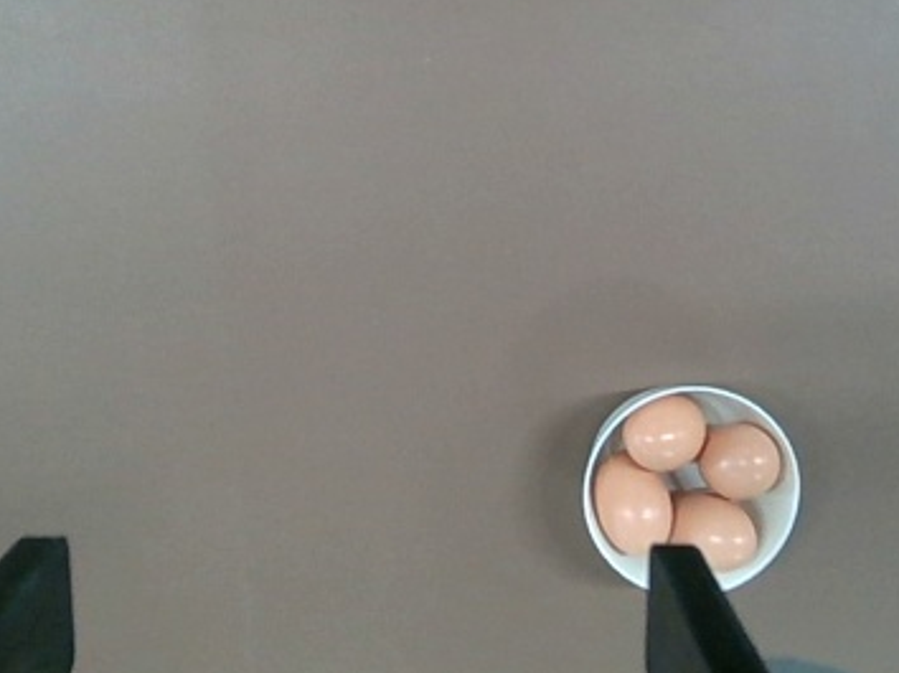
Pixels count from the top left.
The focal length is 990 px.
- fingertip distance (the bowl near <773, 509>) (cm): 44
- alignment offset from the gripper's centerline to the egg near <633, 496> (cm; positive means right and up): 12, -14
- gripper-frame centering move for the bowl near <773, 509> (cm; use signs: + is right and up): 20, -15
